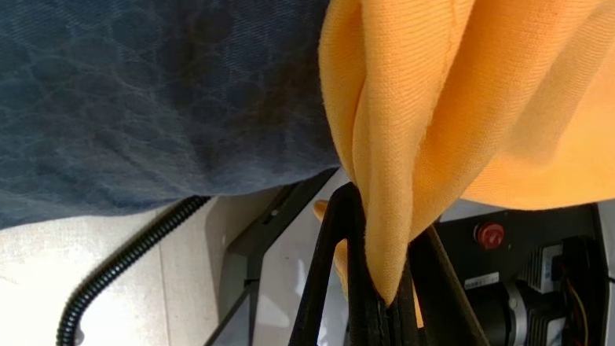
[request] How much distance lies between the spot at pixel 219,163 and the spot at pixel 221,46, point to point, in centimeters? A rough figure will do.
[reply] Around 4 cm.
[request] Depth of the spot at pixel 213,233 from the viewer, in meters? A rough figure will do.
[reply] 0.66 m from the camera.
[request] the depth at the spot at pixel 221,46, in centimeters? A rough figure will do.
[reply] It's roughly 9 cm from the lens.
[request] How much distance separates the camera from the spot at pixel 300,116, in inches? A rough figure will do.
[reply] It's 5 in away.
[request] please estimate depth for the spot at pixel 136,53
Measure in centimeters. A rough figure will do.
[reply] Somewhere near 9 cm.
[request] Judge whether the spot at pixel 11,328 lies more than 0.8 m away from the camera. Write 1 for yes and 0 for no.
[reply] 0
